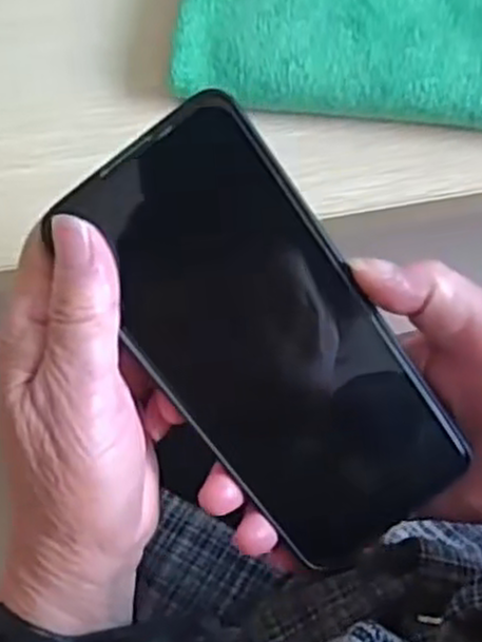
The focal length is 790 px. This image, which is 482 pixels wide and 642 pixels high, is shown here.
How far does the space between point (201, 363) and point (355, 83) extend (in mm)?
190

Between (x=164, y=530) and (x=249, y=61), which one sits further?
(x=164, y=530)

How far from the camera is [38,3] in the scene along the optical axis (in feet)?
1.300

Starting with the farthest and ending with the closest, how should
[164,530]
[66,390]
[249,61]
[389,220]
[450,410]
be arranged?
[389,220]
[164,530]
[249,61]
[450,410]
[66,390]

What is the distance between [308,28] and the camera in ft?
1.168

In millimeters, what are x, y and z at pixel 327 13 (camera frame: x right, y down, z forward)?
(37, -129, 358)

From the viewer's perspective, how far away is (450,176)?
1.189 feet

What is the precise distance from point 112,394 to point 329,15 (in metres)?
0.206

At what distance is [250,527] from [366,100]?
19.1 centimetres

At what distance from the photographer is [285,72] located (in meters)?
0.354

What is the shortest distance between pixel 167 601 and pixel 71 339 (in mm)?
239

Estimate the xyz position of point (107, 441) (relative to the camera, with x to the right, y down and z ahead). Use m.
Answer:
(-0.041, 0.038, 0.239)

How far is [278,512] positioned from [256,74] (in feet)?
0.812

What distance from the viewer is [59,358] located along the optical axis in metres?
0.237

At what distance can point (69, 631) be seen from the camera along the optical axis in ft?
0.813

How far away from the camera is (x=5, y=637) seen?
249 millimetres

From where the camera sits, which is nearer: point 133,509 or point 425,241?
point 133,509

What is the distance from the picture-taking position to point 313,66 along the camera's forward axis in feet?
1.158

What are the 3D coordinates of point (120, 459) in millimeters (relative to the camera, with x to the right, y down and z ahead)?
(-38, 44, 244)

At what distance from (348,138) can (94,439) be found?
0.655 feet

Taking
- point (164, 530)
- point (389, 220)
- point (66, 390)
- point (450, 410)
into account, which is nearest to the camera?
point (66, 390)

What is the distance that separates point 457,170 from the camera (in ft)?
1.192

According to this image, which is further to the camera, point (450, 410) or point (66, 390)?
point (450, 410)
